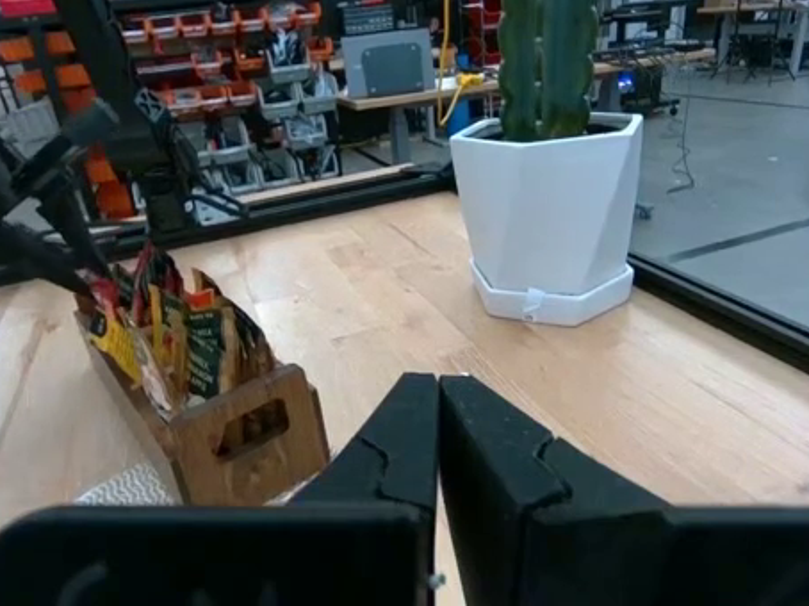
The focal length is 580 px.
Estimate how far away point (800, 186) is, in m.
3.199
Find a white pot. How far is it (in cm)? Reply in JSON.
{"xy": [547, 193], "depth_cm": 40.1}
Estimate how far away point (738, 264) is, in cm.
240.0
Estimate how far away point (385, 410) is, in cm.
8.4
